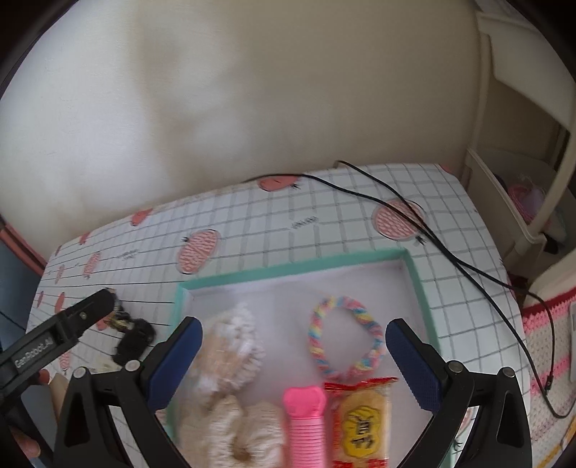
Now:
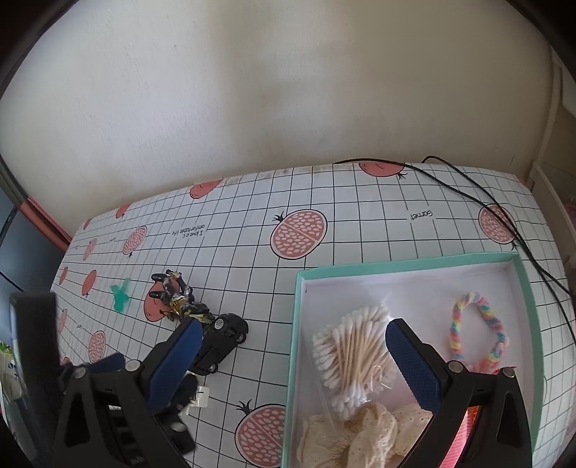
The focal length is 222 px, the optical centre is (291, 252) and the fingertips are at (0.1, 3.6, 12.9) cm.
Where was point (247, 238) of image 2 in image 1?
[162, 258]
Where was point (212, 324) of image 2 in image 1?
[127, 327]
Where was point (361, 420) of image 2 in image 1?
[212, 406]
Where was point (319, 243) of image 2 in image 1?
[209, 259]
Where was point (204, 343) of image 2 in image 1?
[122, 341]
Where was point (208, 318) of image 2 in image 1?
[127, 322]
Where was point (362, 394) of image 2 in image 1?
[213, 384]
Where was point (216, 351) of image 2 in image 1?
[135, 349]
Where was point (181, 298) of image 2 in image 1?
[114, 309]
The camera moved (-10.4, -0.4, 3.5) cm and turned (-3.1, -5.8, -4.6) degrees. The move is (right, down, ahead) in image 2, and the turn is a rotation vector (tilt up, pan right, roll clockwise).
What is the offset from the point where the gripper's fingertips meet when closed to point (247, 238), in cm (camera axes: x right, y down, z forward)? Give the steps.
Same point in image 1: (162, 258)
Lens distortion: too large to triangulate
Estimated depth ≈ 26.8 cm
Right of the camera = (x − centre x) × depth ÷ focal length = (247 − 291) × 26.8 ÷ 222 = -5.3 cm
Down from the camera = (y − centre y) × depth ÷ focal length = (238 − 252) × 26.8 ÷ 222 = -1.7 cm
From the fingertips = (right, down, depth) − fingertips = (-5.3, -1.7, 26.8) − (0.1, 3.6, 12.9) = (-5.4, -5.3, 13.9) cm
Would the fingertips close on that exact spot? no
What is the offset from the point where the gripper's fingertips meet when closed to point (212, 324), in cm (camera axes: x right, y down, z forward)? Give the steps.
Same point in image 1: (127, 327)
Lens distortion: too large to triangulate
Estimated depth ≈ 18.2 cm
Right of the camera ≈ -7.0 cm
Down from the camera ≈ 6.4 cm
From the fingertips = (right, down, depth) − fingertips = (-7.0, 6.4, 18.2) − (0.1, 3.6, 12.9) = (-7.1, 2.8, 5.3) cm
Would the fingertips close on that exact spot? no
